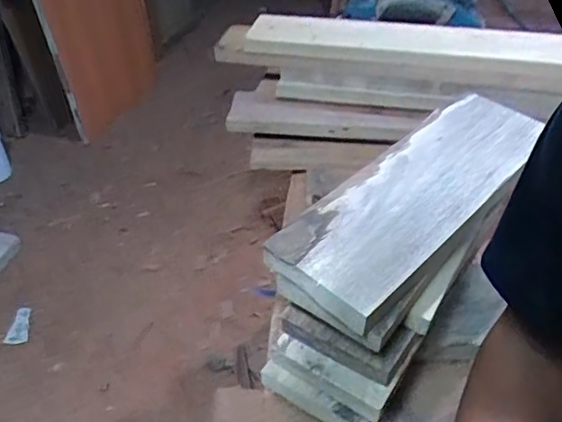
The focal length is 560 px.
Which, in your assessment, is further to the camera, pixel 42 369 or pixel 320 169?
pixel 42 369

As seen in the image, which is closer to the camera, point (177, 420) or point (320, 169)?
point (320, 169)

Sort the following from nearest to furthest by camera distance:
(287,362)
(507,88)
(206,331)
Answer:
(287,362)
(507,88)
(206,331)

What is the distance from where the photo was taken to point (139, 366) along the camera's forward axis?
69.05 inches

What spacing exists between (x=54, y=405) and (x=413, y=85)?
53.32 inches

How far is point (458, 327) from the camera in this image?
0.798 metres

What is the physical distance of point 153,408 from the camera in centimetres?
165.3

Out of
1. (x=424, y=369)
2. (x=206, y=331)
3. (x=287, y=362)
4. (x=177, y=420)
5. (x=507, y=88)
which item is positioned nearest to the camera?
(x=287, y=362)

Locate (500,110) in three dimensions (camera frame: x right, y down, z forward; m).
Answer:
(0.330, -0.151, 0.846)

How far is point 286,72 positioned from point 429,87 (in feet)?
0.893

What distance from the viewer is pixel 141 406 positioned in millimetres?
1660

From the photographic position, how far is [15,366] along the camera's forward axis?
69.62 inches

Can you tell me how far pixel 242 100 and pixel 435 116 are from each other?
0.439 metres

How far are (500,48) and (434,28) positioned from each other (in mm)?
131

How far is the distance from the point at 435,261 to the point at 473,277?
21.3 centimetres

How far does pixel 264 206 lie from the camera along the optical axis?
2334mm

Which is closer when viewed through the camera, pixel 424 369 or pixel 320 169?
pixel 424 369

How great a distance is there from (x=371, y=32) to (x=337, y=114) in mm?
171

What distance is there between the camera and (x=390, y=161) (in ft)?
2.449

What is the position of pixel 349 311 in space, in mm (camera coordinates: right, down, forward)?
(70, 102, 572)

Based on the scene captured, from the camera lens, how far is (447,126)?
81.4 centimetres

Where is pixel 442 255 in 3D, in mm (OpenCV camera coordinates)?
(192, 53, 667)

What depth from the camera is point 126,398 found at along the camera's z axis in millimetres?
1679
